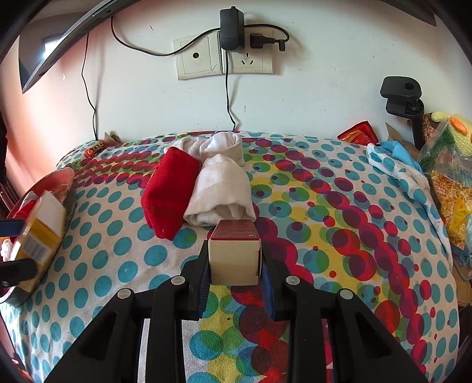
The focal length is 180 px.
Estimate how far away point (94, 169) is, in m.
0.295
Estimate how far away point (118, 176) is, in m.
0.259
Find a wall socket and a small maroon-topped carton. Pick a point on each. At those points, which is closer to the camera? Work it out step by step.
Wall socket: at (250, 60), depth: about 22.8 cm
Small maroon-topped carton: at (235, 239), depth: about 9.5 cm
Depths: 9.5 < 22.8
Answer: small maroon-topped carton
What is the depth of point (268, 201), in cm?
19.6
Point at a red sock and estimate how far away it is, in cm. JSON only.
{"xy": [169, 188], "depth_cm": 16.8}
